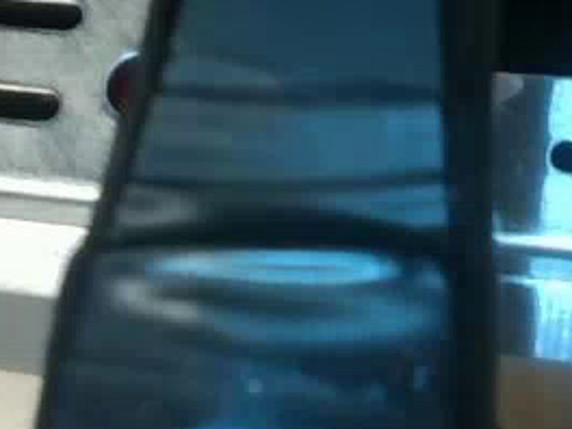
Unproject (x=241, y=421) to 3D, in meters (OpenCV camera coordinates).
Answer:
(-0.003, 0.015, 0.093)

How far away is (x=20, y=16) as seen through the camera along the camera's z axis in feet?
0.688

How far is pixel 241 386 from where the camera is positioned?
94mm

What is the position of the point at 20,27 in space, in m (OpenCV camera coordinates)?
(-0.042, -0.029, 0.209)

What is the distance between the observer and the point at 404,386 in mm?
94

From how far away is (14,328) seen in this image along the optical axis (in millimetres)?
210

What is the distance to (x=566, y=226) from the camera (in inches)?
7.19

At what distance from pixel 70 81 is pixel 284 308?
0.115 meters

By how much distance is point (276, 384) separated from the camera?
94 millimetres

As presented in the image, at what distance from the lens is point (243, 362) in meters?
0.095

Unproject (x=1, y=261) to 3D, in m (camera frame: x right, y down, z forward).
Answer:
(-0.043, 0.007, 0.198)

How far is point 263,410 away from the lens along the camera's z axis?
0.094 metres

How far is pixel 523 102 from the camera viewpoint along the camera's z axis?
191 mm
